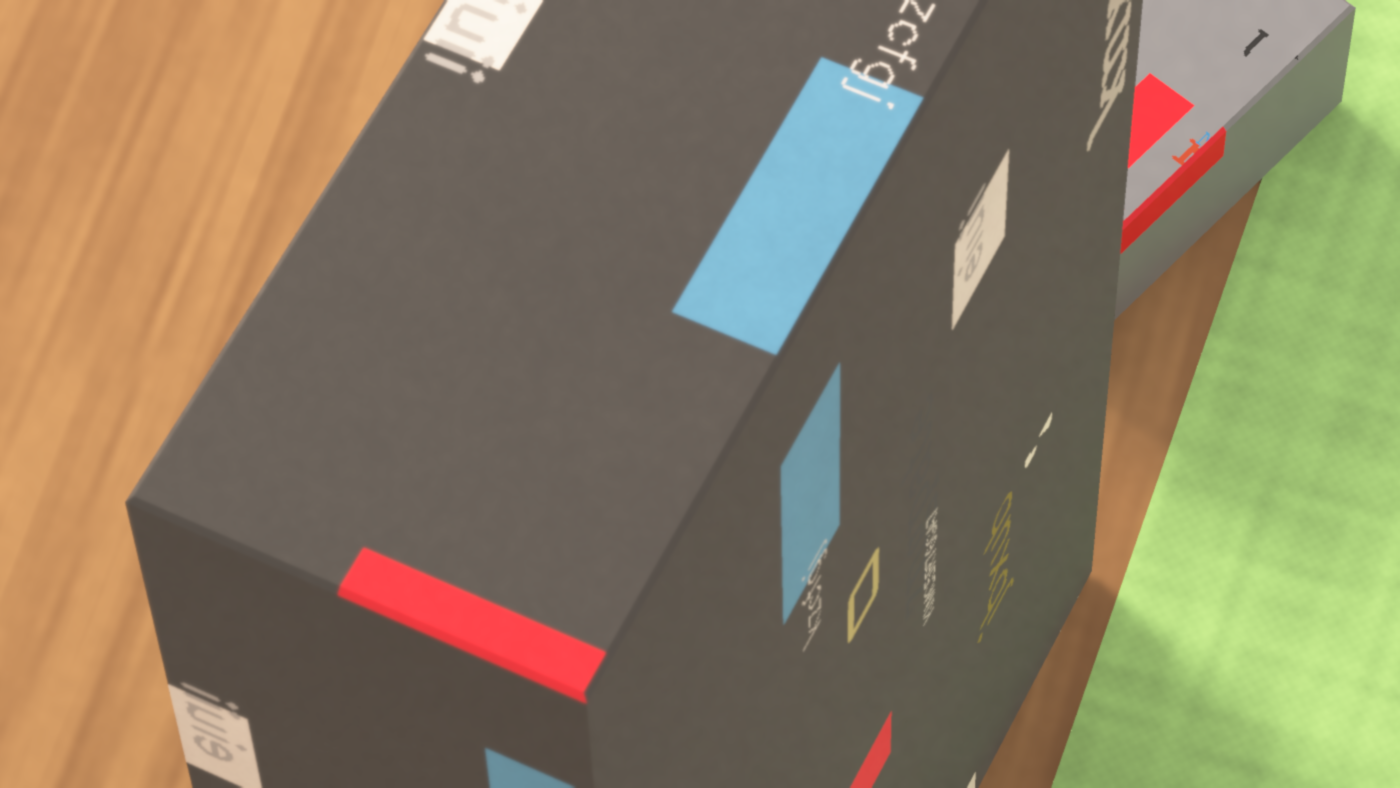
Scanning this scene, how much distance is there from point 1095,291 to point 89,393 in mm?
198

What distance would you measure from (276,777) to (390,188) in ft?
0.257

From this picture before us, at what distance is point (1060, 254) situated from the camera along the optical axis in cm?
72.7

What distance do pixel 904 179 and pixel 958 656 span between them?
6.45 inches

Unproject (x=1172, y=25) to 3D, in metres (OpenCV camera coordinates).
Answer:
(0.080, -0.062, 0.872)

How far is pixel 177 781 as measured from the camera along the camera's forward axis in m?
0.836

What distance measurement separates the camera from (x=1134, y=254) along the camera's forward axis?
0.864m

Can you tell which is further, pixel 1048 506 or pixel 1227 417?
pixel 1227 417

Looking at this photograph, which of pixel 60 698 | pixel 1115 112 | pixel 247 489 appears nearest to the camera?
pixel 247 489

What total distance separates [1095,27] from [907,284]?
63mm

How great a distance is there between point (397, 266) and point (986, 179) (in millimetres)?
93

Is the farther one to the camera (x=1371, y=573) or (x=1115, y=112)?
(x=1371, y=573)

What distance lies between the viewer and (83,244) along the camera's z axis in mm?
890

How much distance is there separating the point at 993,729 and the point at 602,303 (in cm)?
23.5

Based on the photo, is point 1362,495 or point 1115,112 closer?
point 1115,112

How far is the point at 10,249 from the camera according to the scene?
890 mm

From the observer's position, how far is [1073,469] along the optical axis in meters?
0.801

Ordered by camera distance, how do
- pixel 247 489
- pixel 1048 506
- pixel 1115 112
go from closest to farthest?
1. pixel 247 489
2. pixel 1115 112
3. pixel 1048 506

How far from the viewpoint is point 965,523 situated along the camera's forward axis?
0.739 meters

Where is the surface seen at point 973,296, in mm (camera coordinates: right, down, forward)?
(36, -13, 685)

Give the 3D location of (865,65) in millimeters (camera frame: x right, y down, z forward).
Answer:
(20, -40, 622)

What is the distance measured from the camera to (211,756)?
0.645 metres

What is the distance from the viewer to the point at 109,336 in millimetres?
880
